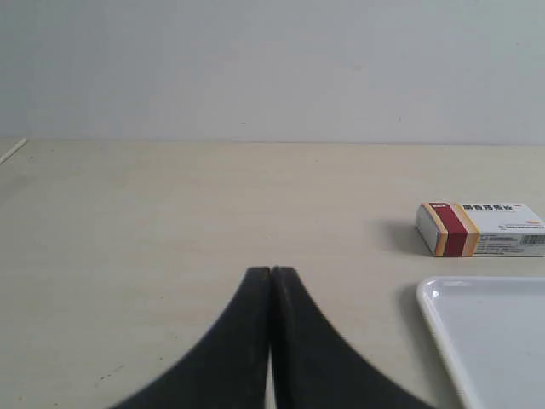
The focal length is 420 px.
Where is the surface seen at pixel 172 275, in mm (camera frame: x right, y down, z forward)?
(-96, 88, 411)

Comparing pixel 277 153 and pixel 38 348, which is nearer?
pixel 38 348

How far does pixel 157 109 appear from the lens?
66.7 cm

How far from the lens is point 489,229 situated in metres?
0.431

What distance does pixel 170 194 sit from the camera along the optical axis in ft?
1.790

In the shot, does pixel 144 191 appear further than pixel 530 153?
No

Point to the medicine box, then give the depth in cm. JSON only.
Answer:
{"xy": [481, 229], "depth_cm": 43.0}

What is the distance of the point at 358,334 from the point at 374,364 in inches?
1.15

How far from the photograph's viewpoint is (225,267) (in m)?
0.422

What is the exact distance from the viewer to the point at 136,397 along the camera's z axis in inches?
2.37

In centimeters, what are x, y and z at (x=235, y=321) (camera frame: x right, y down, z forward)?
(-0.7, 2.8, 8.5)

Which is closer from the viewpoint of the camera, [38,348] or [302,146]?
[38,348]

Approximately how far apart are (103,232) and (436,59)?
0.525 metres

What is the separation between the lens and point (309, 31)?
2.001 feet

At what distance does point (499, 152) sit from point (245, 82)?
0.416m

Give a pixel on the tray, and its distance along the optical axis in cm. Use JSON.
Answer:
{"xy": [434, 302], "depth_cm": 38.0}

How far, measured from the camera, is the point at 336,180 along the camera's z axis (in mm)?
585

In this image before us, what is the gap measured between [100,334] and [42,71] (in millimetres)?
454

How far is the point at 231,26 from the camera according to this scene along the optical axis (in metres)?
0.603
